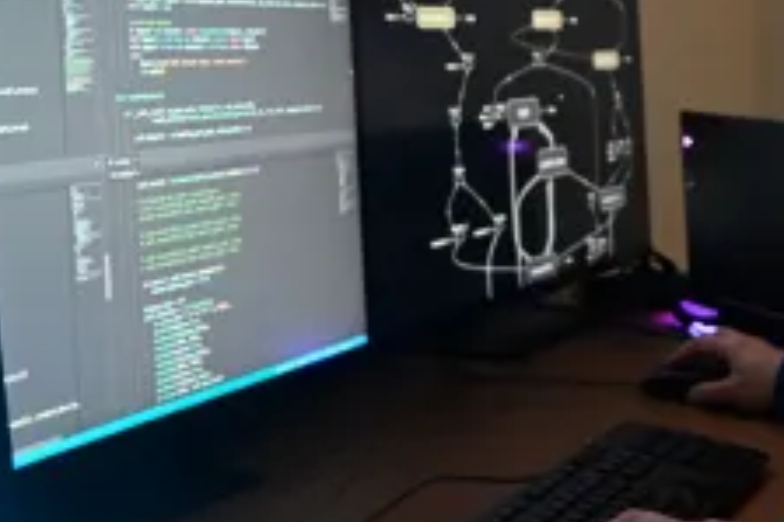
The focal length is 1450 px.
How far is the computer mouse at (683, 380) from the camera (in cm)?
126.5
